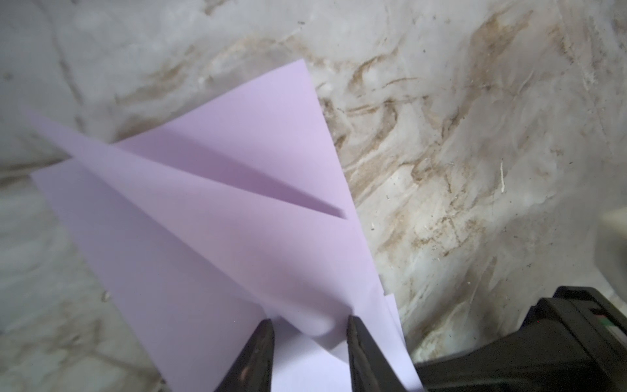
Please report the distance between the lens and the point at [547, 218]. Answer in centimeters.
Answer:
15.6cm
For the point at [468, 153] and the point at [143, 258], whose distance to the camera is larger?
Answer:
The point at [468, 153]
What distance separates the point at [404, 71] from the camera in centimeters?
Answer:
10.8cm
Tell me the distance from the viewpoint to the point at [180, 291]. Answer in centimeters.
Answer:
8.4cm
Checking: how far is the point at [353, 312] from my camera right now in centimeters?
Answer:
10.7cm
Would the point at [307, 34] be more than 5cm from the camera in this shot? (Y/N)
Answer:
Y
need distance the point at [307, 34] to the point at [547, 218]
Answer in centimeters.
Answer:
19.6cm
